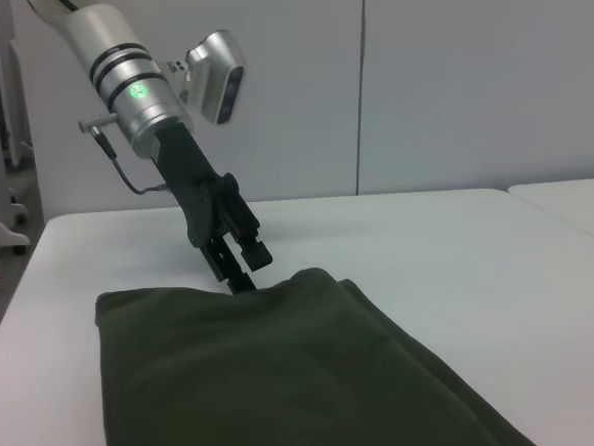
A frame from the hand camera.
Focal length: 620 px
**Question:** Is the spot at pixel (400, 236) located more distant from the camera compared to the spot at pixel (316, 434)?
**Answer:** Yes.

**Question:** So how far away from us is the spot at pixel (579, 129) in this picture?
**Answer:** 90.5 centimetres.

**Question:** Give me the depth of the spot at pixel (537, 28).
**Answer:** 83.1 centimetres.

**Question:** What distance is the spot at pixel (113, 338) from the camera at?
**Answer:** 46.8 centimetres.

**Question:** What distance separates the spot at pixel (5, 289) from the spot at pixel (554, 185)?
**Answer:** 170.3 centimetres.

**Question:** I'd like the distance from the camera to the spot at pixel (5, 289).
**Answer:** 198.0 centimetres.

